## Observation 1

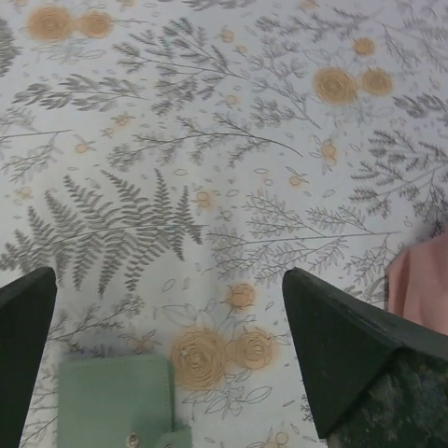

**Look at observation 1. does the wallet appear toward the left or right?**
left

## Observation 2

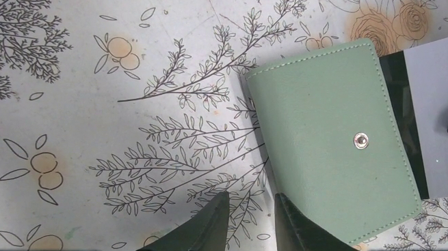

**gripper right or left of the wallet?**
left

